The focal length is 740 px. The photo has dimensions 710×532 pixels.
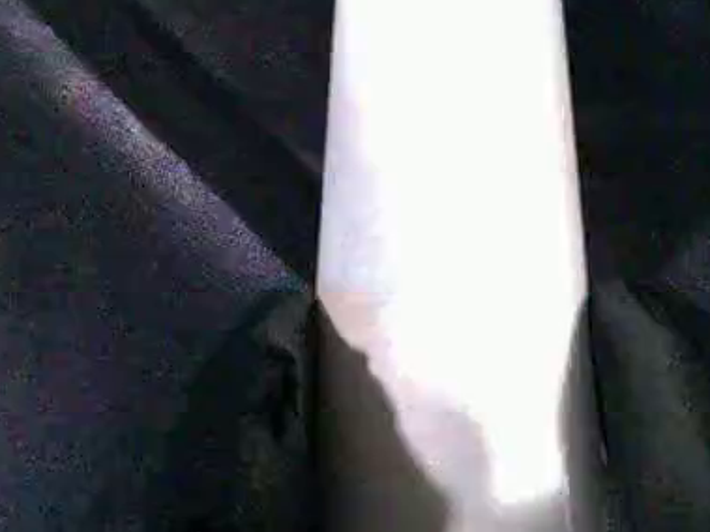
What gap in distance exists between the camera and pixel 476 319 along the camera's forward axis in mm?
88

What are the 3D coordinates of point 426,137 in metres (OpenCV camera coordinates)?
(0.010, -0.017, 0.099)

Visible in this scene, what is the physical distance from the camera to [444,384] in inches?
3.41

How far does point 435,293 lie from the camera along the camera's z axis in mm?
90

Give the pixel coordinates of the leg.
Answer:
(443, 158)

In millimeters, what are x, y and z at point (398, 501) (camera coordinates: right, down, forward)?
(5, 27, 85)

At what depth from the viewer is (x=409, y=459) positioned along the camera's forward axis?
86mm

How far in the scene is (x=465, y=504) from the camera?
84 mm

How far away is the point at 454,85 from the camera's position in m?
0.100

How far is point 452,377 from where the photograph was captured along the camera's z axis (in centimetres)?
8.7

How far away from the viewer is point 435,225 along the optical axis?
94 mm
